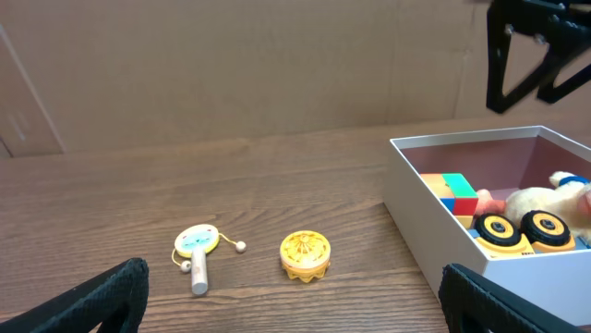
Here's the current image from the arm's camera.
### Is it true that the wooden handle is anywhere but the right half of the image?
Yes.

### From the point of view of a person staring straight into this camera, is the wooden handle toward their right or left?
Right.

